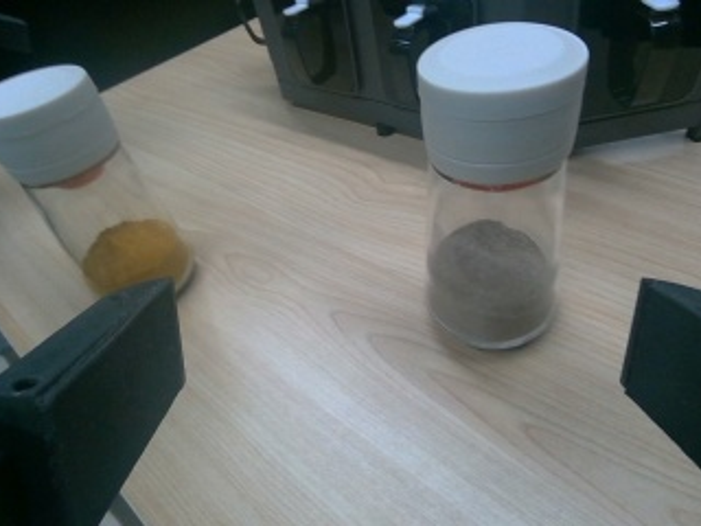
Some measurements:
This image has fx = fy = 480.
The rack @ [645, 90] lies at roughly twenty-eight centimetres from the camera.
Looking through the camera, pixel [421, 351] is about twenty-four centimetres away.
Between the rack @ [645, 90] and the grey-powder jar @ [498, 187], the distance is eighteen centimetres.
